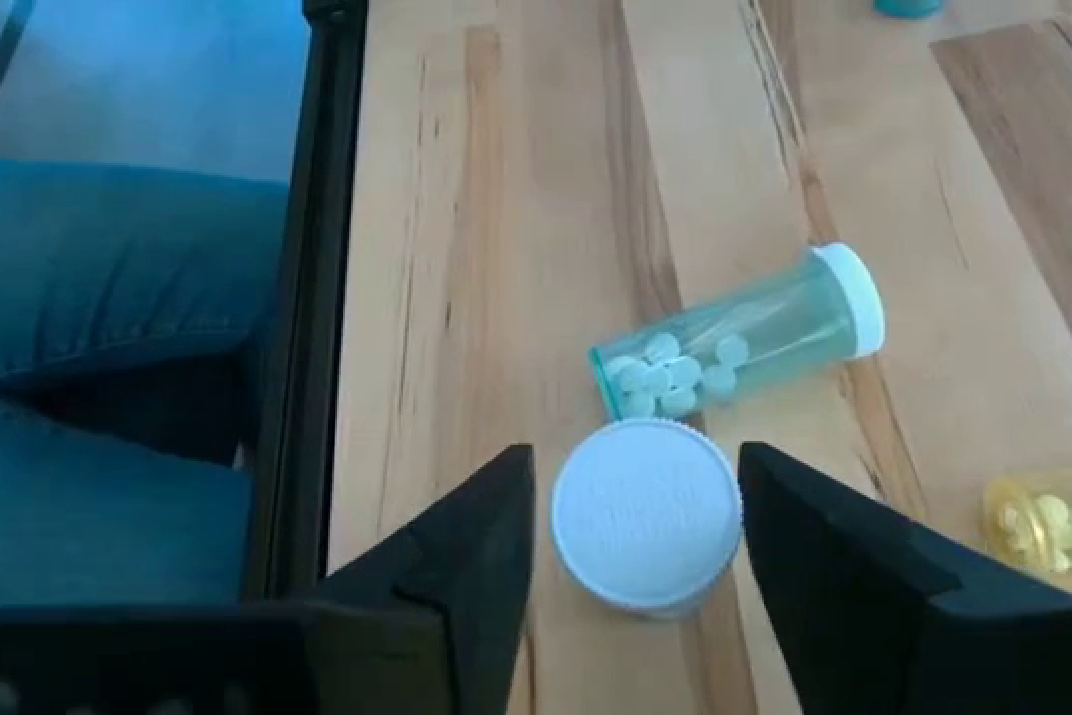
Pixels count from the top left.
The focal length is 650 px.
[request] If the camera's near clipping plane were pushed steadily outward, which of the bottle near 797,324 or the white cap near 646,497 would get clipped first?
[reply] The white cap.
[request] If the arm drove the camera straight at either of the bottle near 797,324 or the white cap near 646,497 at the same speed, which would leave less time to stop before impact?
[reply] The white cap.
